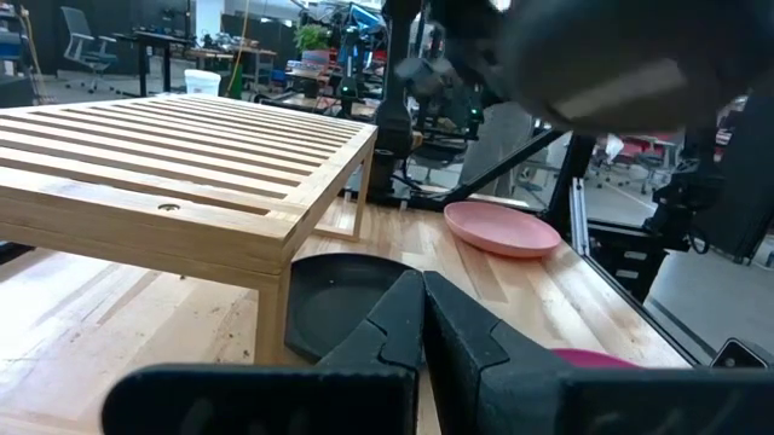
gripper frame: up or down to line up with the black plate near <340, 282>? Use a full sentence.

To aim directly at the black plate near <340, 282>, the end effector must shift, in its own frame, down.

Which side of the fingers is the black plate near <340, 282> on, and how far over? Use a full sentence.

Centering the tool tip on the black plate near <340, 282> calls for a sideways translation of 2.7 inches to the left.

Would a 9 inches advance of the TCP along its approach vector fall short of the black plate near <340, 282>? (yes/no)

yes

